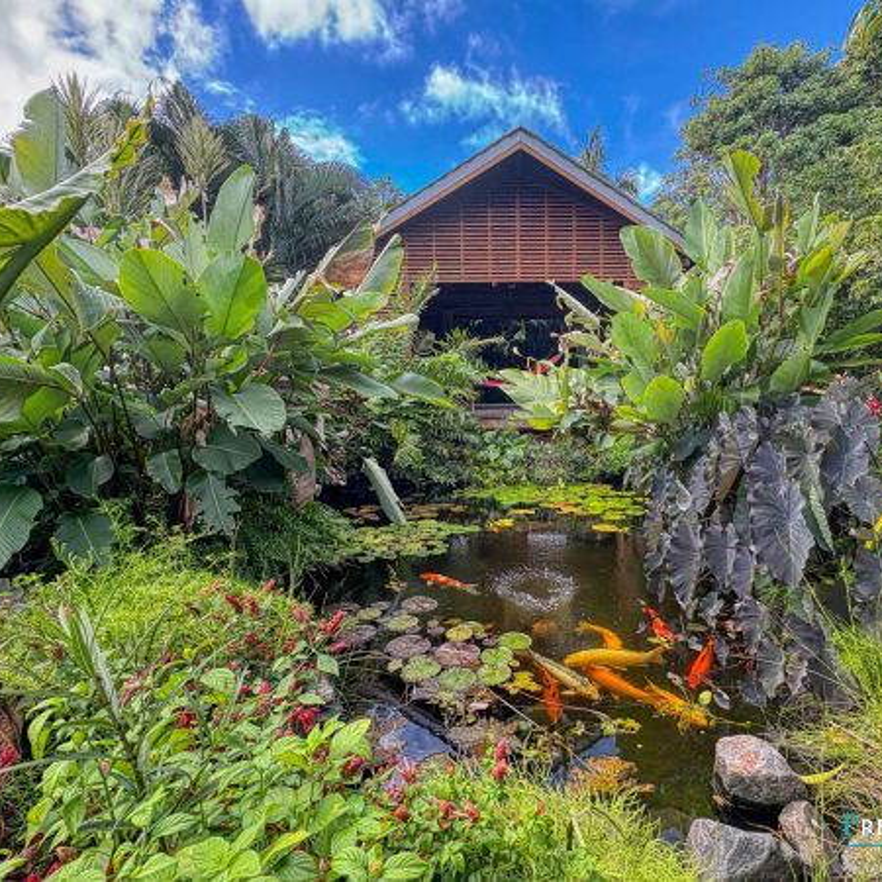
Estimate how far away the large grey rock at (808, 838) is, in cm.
155.0
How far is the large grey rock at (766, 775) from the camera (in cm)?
171.8
